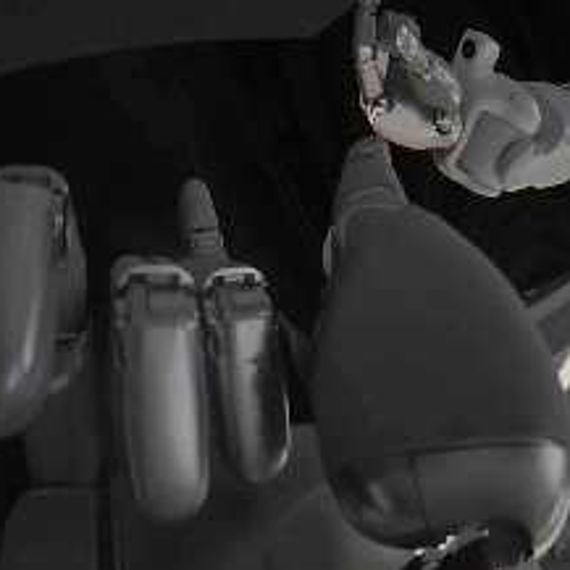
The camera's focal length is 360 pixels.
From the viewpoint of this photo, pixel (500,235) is 1368 millimeters away.
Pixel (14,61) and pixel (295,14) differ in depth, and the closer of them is pixel (14,61).
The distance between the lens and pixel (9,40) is 203 millimeters.
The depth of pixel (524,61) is 1061 millimeters.
